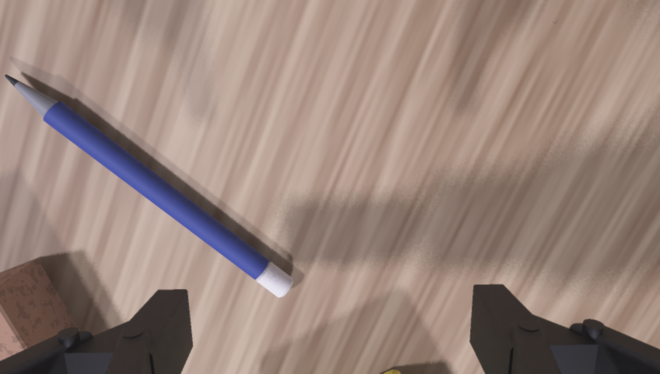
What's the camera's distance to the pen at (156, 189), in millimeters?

Somewhere near 179 millimeters.

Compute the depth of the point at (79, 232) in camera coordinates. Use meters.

0.191 meters from the camera.

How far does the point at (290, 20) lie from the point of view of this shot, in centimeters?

I'd estimate 17.3 centimeters.

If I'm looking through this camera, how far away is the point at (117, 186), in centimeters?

Roughly 18.7 centimeters.

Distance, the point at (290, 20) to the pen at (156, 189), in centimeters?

That's roughly 7.5 centimeters.

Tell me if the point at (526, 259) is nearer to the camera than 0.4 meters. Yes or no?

Yes

